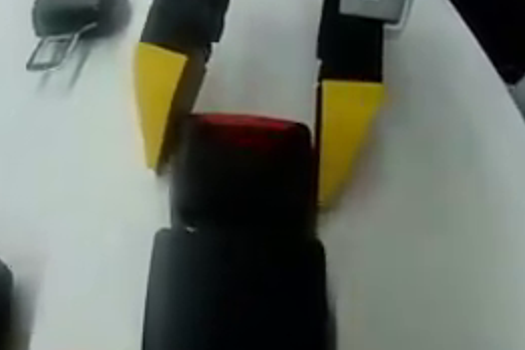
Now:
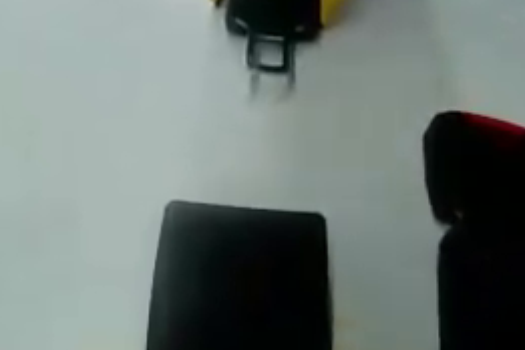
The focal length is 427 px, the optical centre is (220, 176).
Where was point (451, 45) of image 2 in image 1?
[267, 35]
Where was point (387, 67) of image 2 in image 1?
hidden
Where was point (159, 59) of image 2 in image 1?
out of view
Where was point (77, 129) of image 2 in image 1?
out of view
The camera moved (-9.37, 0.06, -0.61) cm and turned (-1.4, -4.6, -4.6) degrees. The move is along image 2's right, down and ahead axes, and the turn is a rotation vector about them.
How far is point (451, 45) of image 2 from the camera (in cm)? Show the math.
Match in image 1: (267, 35)
Lens distortion: too large to triangulate
Depth ~ 23.1 cm
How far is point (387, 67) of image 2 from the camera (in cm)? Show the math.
Match in image 1: hidden, so can't triangulate
Depth ~ 21.3 cm
